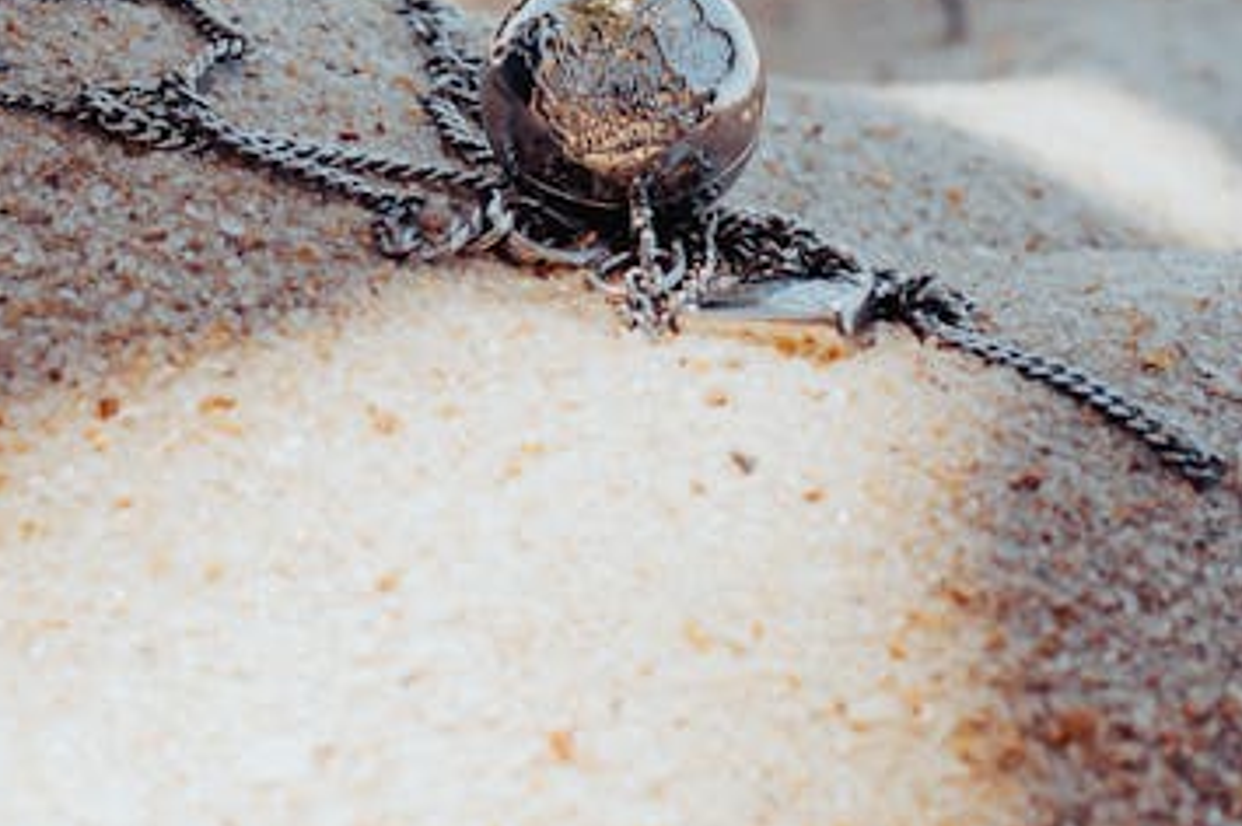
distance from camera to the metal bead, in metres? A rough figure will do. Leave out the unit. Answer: 0.27
